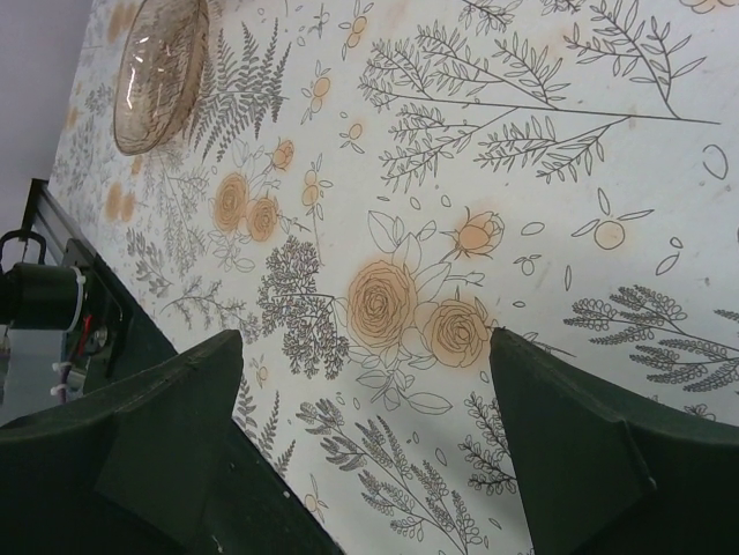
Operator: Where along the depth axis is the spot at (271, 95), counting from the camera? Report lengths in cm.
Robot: 28.0 centimeters.
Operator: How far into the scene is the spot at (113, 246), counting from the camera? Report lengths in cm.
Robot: 42.8 centimeters.
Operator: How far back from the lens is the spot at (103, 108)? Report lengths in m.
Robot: 0.495 meters.
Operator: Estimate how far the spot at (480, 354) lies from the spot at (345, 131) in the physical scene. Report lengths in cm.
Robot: 13.3 centimeters.
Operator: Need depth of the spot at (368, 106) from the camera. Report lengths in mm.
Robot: 223 millimeters.
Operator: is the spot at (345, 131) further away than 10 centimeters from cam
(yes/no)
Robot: Yes.
